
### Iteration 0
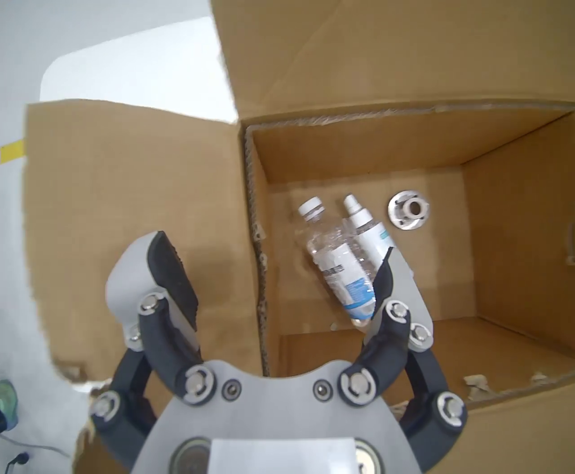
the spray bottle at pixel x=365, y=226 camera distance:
28.2 centimeters
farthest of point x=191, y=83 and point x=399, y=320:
point x=191, y=83
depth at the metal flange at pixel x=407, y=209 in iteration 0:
29.5 centimeters

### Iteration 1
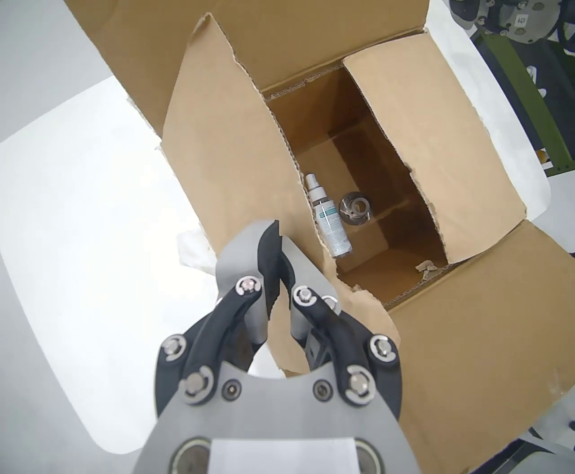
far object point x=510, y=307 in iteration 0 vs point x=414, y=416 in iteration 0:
point x=510, y=307 in iteration 0
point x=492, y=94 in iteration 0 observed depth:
15.9 centimeters
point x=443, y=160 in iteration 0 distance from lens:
28.2 centimeters
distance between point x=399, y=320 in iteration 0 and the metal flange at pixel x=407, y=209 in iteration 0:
26.3 centimeters
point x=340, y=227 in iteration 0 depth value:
28.7 centimeters
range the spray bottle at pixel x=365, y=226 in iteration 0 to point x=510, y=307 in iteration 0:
20.4 centimeters
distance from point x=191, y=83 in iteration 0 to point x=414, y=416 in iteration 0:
45.2 centimeters
